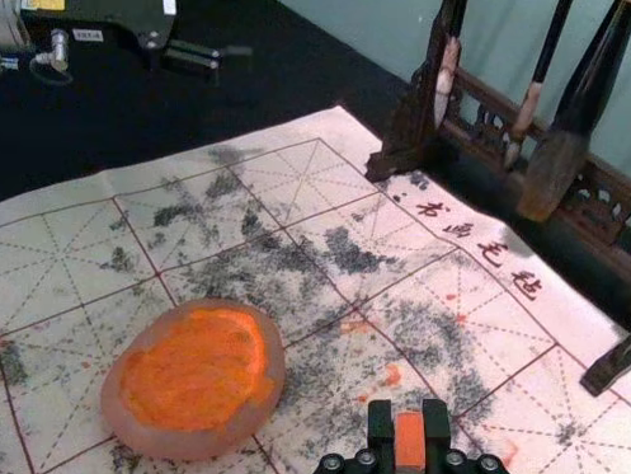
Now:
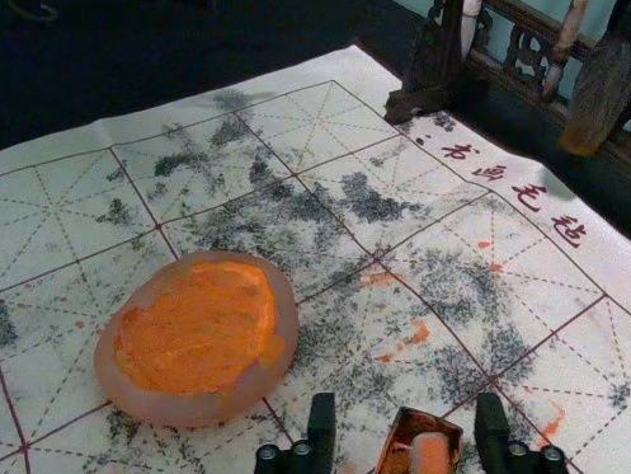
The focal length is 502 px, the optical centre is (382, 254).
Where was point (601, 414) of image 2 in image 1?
[548, 451]
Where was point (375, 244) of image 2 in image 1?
[354, 294]
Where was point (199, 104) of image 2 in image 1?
[196, 158]
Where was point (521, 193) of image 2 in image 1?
[485, 250]
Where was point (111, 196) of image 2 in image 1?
[113, 244]
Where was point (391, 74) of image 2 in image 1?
[372, 134]
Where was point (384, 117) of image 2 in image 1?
[364, 175]
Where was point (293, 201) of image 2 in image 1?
[281, 252]
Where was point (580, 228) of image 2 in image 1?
[537, 282]
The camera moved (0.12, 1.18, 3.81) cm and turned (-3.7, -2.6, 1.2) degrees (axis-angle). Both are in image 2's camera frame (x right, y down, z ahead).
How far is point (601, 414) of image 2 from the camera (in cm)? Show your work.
Match in image 1: (548, 451)
Lens distortion: small
Corrected for the turn = (548, 451) rotated by (3.7, 2.6, -1.2) degrees = (573, 414)
Parallax in x = 573 − 601 = -28 px
Pixels from centre = 573 − 382 = 191 px
Depth = (focal length × move right − pixels from centre × move ahead) / parallax = (502 × 0.12 − 191 × 3.81) / (-28) = (60.24 − 727.71) / (-28) = -667.47 / (-28) = 23.8 cm
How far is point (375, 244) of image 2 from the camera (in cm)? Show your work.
Match in image 1: (354, 294)
Lens distortion: small
Corrected for the turn = (354, 294) rotated by (3.7, 2.6, -1.2) degrees = (377, 262)
Parallax in y = 262 − 244 = 18 px
Pixels from centre = 262 − 254 = 8 px
Depth = (focal length × move down − pixels from centre × move ahead) / parallax = (502 × 1.18 − 8 × 3.81) / 18 = (592.36 − 30.48) / 18 = 561.88 / 18 = 31.2 cm
